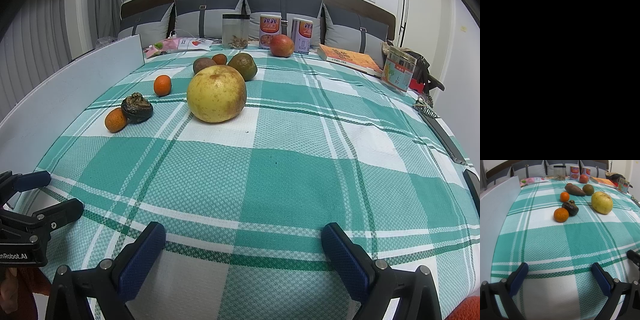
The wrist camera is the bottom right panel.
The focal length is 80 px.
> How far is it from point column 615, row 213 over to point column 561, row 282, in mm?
That's roughly 248 mm.
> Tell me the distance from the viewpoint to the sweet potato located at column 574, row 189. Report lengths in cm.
It's 23.8 cm away.
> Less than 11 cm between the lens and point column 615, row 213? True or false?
false
